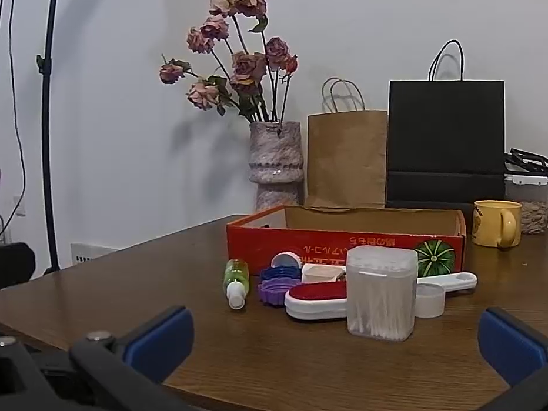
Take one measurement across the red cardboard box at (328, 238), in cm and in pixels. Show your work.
Real size: about 32.4 cm
Opposite edges: (227, 240), (465, 237)
Apparent size = sqrt((465 - 227)^2 + (240 - 237)^2) = 238 px
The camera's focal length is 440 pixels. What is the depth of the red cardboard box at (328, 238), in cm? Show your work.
Distance from the camera = focal length * real size / apparent size = 440 * 32.4 / 238 = 59.9 cm
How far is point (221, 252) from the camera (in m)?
0.74
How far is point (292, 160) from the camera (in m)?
1.03
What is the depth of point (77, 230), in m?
1.42
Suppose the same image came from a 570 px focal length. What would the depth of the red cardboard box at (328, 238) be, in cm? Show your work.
Distance from the camera = focal length * real size / apparent size = 570 * 32.4 / 238 = 77.6 cm
